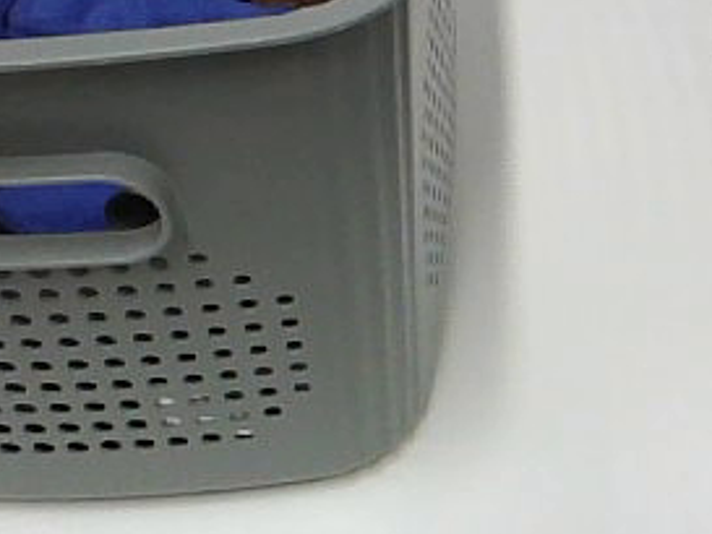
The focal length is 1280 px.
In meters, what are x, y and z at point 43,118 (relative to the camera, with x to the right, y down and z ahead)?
(-0.071, -0.033, 0.310)

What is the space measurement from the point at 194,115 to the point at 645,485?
20.5 cm

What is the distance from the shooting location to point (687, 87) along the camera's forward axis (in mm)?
568

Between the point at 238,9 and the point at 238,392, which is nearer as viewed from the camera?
the point at 238,392

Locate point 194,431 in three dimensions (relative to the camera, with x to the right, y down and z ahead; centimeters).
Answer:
(-4.9, 5.1, 40.3)

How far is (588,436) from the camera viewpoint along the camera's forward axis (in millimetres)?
439

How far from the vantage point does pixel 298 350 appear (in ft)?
1.24

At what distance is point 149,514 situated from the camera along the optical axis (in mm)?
433

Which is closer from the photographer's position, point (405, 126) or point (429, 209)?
point (405, 126)

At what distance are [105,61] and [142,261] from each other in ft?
0.21

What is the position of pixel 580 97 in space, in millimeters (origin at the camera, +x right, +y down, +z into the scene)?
(99, -75, 569)

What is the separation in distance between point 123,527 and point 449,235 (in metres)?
0.17

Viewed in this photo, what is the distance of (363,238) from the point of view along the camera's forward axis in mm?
350

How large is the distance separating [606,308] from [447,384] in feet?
0.23

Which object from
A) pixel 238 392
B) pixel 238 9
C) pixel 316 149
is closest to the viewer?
pixel 316 149

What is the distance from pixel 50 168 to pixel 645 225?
267mm

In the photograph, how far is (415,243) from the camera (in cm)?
37.2

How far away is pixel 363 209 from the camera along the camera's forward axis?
0.34m

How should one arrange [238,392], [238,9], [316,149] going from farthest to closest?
[238,9] → [238,392] → [316,149]

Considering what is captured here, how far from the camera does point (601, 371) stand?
45.8 cm

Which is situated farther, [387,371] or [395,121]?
[387,371]

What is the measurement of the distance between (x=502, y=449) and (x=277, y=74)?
0.18 meters

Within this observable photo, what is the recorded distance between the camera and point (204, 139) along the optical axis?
316mm
